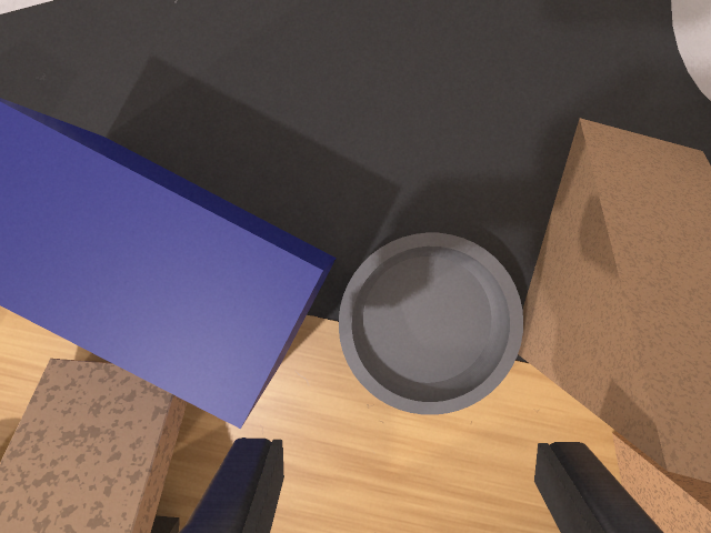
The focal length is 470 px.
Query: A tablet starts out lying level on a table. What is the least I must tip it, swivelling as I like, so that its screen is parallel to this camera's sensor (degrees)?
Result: About 4°
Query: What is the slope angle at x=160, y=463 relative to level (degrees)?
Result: About 90°
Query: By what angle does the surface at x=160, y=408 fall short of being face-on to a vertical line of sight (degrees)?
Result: About 39°
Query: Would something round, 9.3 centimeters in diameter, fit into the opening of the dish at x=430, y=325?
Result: No
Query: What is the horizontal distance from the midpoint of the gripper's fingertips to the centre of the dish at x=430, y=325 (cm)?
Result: About 2.3 centimeters
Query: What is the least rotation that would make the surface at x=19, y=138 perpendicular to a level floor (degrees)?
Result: About 90°
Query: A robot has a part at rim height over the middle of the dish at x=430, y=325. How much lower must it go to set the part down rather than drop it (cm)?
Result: About 0.9 centimeters
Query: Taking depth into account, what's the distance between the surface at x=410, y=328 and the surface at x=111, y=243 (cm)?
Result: About 10.4 centimeters
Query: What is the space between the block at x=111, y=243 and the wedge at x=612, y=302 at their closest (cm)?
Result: About 7.3 centimeters
